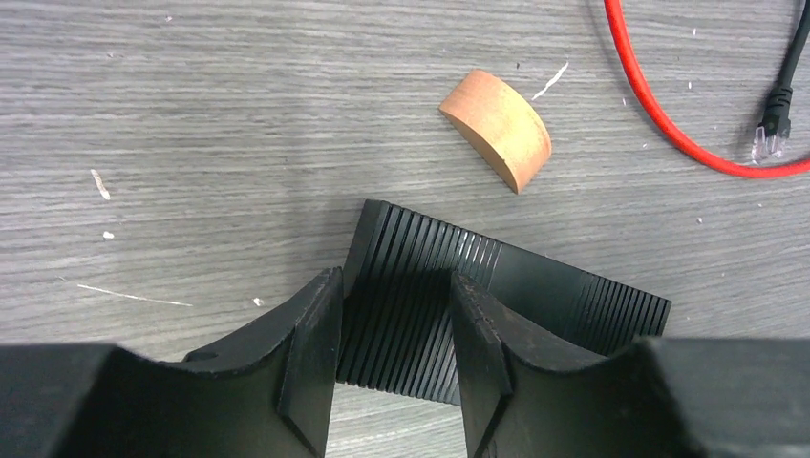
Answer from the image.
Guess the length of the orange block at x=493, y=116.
It's about 5.0 centimeters long.

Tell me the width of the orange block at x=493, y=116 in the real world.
Something like 2.8 centimeters.

